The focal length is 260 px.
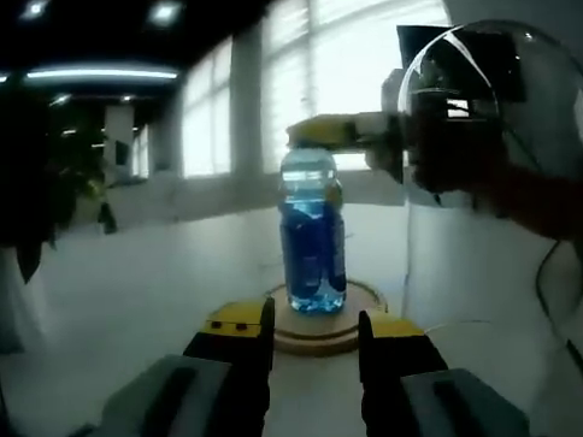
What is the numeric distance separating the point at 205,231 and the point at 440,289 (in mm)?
708

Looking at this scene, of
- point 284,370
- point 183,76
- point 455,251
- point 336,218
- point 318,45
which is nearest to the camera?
point 284,370

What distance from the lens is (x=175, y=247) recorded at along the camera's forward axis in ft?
2.08

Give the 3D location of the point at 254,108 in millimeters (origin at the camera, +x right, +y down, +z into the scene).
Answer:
(-395, -1094, 2399)

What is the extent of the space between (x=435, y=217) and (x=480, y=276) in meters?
0.50

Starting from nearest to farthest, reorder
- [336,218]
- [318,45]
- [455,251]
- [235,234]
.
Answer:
1. [336,218]
2. [455,251]
3. [235,234]
4. [318,45]

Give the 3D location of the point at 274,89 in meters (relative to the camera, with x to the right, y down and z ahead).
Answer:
(-0.190, -1.192, 2.166)

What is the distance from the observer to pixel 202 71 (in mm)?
3255

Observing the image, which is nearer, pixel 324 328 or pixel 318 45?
pixel 324 328

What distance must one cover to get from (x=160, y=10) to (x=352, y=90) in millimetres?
2450

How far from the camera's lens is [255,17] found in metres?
2.26

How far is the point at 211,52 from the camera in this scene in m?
3.05

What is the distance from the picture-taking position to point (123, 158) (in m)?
3.25

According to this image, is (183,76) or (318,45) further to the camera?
(183,76)

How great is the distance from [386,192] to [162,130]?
4743 mm

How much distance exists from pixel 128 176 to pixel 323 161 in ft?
13.50

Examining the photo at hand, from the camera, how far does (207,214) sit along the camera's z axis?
3348 mm

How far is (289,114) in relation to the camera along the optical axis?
2057mm

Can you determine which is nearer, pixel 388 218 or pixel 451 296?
pixel 451 296

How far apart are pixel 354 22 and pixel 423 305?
6.550ft

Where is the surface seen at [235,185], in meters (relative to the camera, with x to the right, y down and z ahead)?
(-0.623, -0.349, 2.761)

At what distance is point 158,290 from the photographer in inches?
14.77

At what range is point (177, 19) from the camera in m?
2.32
